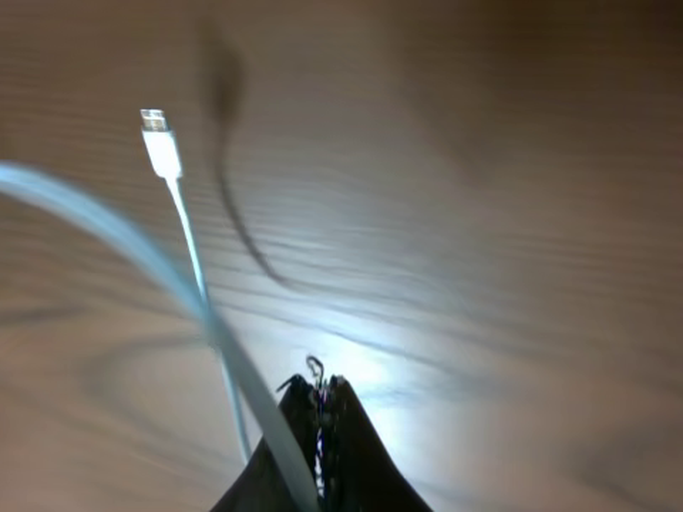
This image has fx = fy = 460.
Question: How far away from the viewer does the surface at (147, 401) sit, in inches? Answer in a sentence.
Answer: The camera is separated from the surface at (147, 401) by 9.0 inches.

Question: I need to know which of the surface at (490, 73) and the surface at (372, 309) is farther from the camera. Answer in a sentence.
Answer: Of the surface at (490, 73) and the surface at (372, 309), the more remote from the camera is the surface at (372, 309).

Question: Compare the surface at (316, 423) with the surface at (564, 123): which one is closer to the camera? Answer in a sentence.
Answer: For the surface at (316, 423) versus the surface at (564, 123), closer to the camera is the surface at (316, 423).

